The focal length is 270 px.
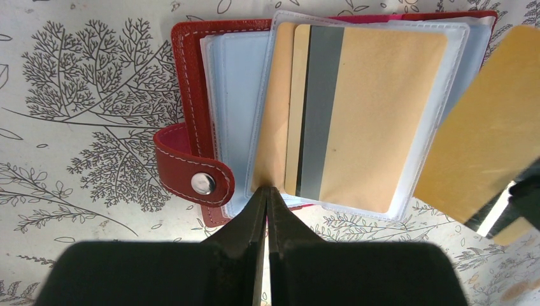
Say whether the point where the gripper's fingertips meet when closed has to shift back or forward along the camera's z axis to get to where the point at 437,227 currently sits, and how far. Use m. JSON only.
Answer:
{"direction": "forward", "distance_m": 0.074}

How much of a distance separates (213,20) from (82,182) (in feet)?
0.309

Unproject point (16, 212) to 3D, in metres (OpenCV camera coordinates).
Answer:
(-0.117, 0.026, 0.125)

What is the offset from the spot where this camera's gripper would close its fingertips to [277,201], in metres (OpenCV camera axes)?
(0.005, 0.000, -0.034)

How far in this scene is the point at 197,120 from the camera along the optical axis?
0.391 ft

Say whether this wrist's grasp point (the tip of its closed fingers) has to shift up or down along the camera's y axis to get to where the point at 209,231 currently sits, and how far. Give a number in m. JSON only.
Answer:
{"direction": "down", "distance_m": 0.025}

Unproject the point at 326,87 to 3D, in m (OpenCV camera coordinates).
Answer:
(0.023, -0.029, 0.116)

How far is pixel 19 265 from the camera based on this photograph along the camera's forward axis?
138 mm

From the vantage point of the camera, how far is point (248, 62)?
0.111 meters

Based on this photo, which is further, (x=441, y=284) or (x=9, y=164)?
(x=9, y=164)

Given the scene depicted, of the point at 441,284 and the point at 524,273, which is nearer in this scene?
the point at 441,284

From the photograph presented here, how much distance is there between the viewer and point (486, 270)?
28.8 cm

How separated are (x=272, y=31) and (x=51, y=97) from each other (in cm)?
9.1

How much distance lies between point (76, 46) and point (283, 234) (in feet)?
0.330

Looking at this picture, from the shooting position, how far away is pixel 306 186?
0.141m

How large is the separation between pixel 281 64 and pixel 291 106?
0.062 feet

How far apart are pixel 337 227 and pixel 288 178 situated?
72 millimetres

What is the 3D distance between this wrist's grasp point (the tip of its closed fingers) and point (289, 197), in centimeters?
1.3

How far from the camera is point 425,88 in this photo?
10.8 cm

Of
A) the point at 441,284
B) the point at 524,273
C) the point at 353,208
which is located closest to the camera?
the point at 441,284

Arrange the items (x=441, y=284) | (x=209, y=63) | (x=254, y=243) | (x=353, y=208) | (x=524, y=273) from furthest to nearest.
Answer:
1. (x=524, y=273)
2. (x=353, y=208)
3. (x=209, y=63)
4. (x=254, y=243)
5. (x=441, y=284)

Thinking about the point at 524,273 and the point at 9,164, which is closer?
the point at 9,164

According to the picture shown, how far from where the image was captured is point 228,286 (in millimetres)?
41

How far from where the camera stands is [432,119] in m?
0.112

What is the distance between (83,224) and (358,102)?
0.145 m

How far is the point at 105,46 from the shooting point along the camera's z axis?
10.2 centimetres

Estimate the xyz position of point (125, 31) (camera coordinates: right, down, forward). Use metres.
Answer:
(-0.055, -0.047, 0.102)
